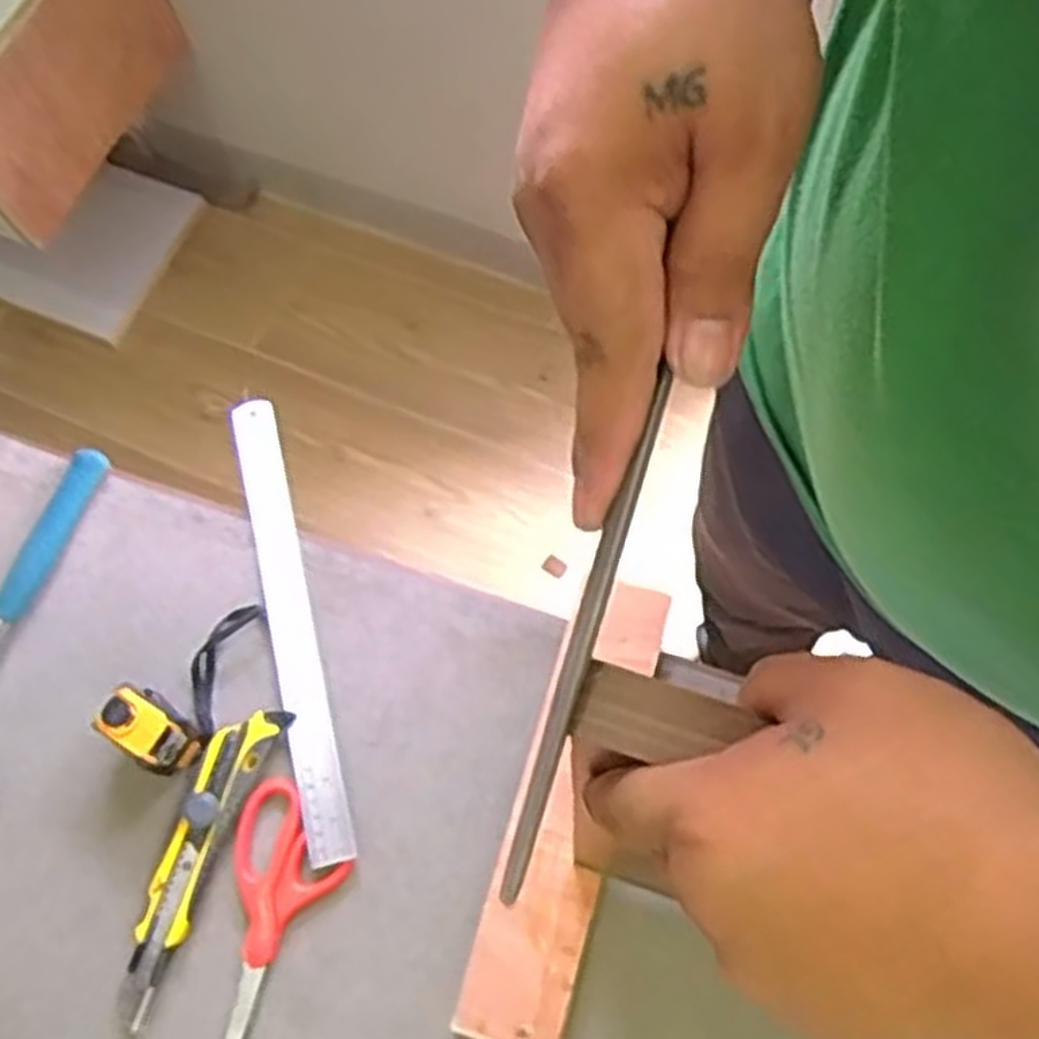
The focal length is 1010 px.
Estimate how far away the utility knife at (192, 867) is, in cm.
60.0
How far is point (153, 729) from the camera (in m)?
0.600
